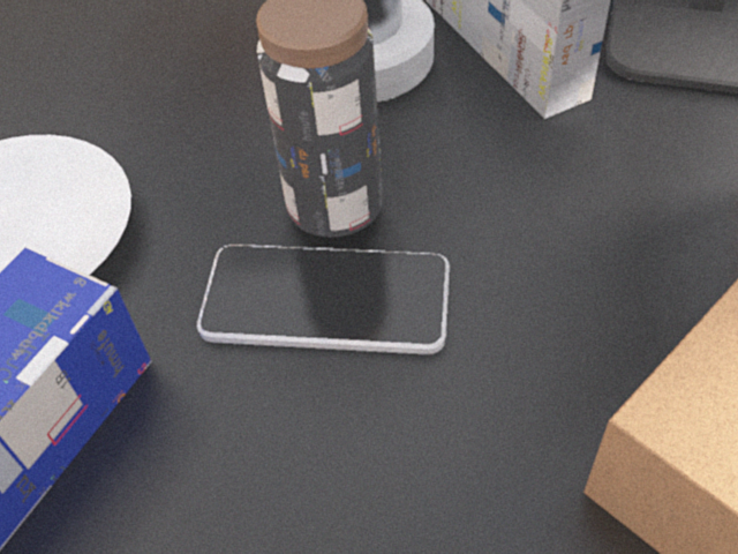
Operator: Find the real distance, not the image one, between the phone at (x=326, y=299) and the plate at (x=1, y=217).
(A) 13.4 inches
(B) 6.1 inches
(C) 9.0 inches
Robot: C
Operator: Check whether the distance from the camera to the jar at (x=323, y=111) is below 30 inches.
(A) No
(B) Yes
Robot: B
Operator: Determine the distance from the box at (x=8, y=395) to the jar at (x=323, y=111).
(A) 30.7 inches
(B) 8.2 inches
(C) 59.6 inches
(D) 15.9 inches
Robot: B
